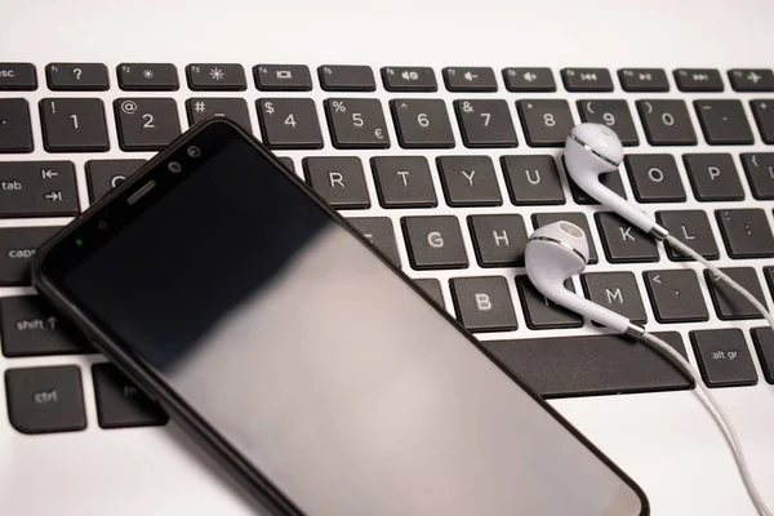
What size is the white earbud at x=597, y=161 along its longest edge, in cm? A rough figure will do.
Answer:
4
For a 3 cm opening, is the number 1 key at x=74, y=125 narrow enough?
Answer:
yes
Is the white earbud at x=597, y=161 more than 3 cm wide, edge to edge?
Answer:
no
